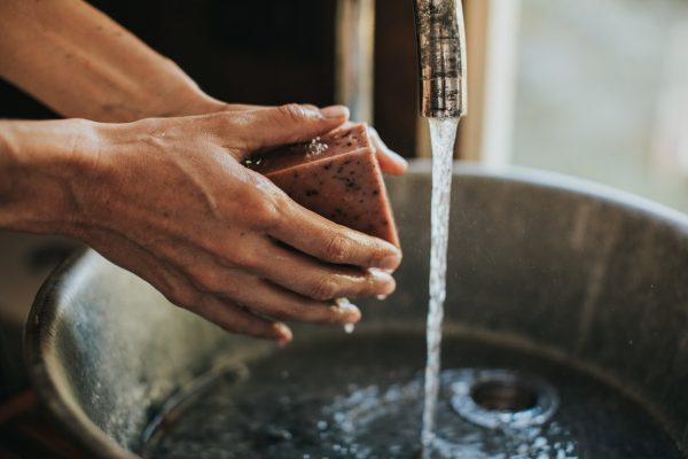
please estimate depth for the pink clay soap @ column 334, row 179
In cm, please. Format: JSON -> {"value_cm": 56.8}
